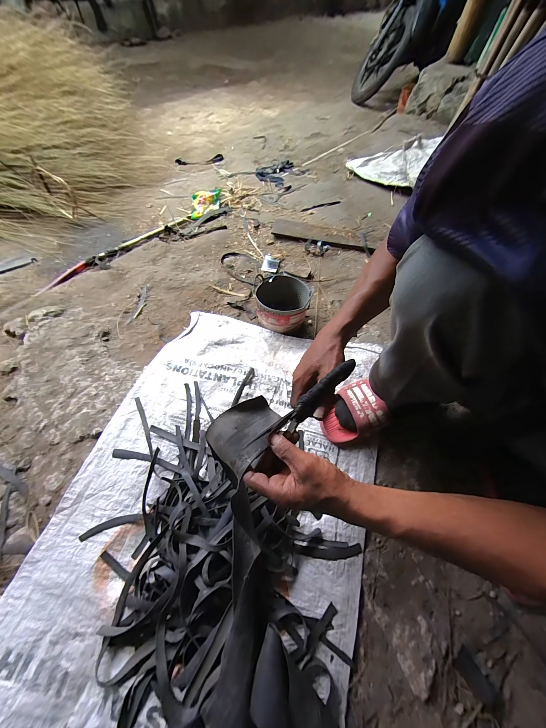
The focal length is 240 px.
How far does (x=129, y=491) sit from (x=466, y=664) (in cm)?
63.2

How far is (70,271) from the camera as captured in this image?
0.862m

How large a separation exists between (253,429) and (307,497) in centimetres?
11.2

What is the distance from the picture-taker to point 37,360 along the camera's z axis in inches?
23.71

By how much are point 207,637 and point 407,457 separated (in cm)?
46.0

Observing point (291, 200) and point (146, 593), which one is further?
point (291, 200)

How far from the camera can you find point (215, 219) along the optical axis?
102.4 cm

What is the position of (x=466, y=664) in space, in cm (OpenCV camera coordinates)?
(30.5, 47.4, 38.3)

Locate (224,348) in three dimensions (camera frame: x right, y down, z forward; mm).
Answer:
(-131, -43, 652)

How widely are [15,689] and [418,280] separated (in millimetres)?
745

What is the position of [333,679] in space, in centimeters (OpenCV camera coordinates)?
(9.1, 47.2, 36.4)

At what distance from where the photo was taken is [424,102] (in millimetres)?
1480

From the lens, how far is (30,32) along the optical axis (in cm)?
96.3

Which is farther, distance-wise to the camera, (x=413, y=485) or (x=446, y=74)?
(x=446, y=74)

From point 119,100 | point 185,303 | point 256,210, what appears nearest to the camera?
point 185,303

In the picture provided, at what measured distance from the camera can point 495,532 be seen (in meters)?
0.246

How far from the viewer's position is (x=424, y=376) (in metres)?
0.333

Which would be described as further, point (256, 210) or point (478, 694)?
point (256, 210)

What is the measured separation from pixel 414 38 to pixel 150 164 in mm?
2063

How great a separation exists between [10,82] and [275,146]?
1.201m

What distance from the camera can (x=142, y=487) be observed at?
482mm

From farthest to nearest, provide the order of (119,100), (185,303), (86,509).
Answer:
(119,100) → (185,303) → (86,509)

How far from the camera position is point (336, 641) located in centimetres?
38.2
